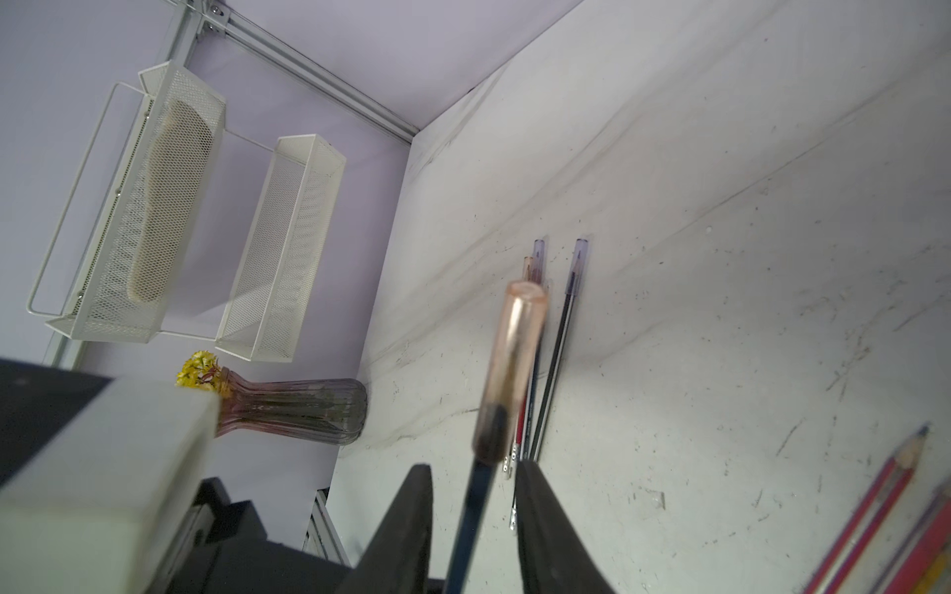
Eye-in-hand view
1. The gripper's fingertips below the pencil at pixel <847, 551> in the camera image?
No.
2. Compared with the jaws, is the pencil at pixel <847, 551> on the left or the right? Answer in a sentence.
To reach the pencil at pixel <847, 551>, the hand has to go right.
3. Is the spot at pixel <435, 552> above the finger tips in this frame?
No.
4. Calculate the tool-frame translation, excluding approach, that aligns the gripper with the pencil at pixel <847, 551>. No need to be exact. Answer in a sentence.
The sideways and vertical offset from the gripper's axis to the pencil at pixel <847, 551> is 0.16 meters to the right and 0.07 meters down.
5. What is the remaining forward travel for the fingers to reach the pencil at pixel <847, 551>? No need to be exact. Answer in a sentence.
Only counting the approach direction, the pencil at pixel <847, 551> is forward of the fingertip plane by 0.02 meters.
